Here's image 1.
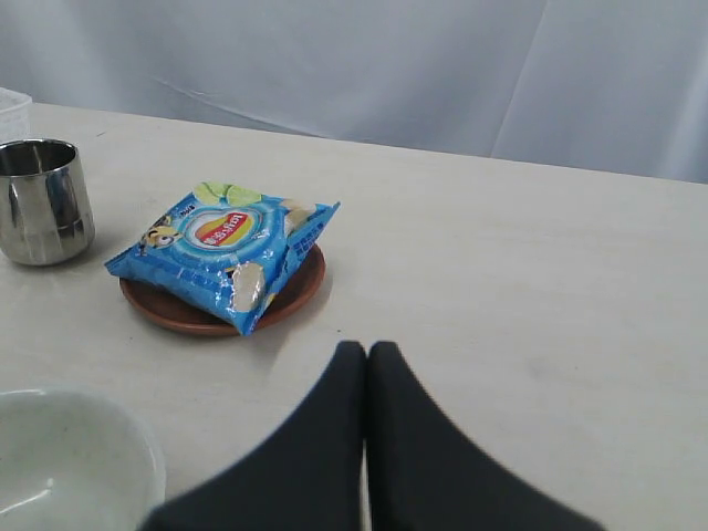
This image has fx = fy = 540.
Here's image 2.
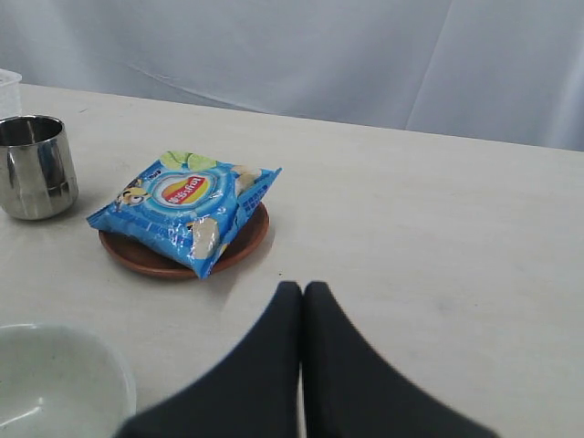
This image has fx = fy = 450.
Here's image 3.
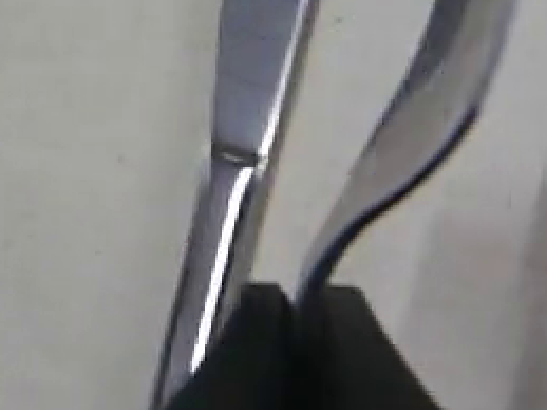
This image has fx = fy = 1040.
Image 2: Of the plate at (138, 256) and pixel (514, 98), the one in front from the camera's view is the plate at (138, 256).
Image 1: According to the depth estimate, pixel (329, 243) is 50 cm from the camera.
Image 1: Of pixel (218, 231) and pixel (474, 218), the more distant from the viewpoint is pixel (474, 218).
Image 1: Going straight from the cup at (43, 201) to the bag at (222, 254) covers 15 cm.
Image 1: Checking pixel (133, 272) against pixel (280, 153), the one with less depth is pixel (133, 272).
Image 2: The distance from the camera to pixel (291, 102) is 96 cm.
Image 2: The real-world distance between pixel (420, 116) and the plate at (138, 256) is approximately 71 cm.
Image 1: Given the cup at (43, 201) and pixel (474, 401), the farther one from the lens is the cup at (43, 201).
